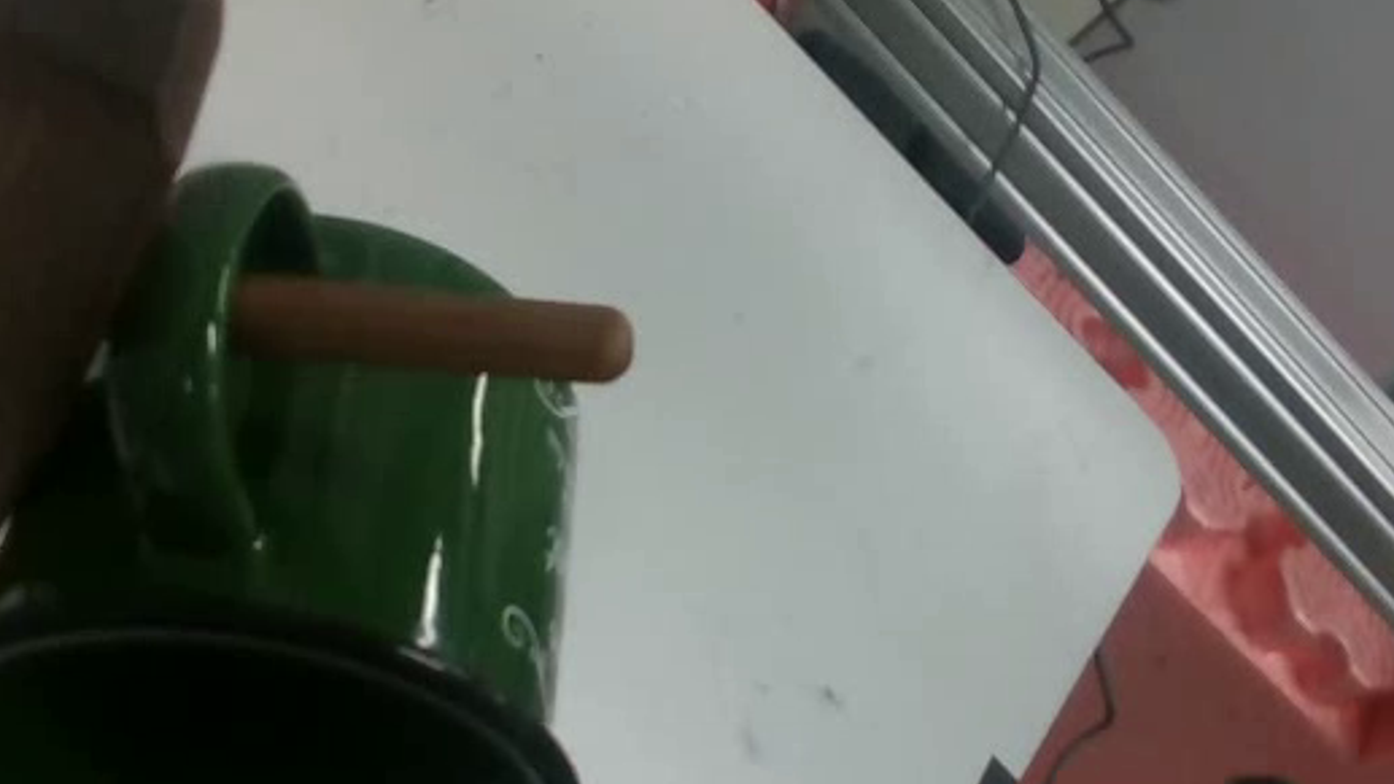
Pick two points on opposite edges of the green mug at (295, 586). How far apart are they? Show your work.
Real span ~ 7.2 cm
Edges: (52, 457), (548, 720)
Span in the image = sqrt((548 - 52)**2 + (720 - 457)**2) = 561 px
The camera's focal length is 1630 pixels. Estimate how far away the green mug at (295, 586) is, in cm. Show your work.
Distance from the camera = focal length * real span / span in the image = 1630 * 7.2 / 561 = 20.9 cm
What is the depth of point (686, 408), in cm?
58.7
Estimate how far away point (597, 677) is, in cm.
52.5
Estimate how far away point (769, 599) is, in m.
0.57
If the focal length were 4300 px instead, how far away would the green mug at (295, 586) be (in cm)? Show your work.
Distance from the camera = focal length * real span / span in the image = 4300 * 7.2 / 561 = 55.2 cm
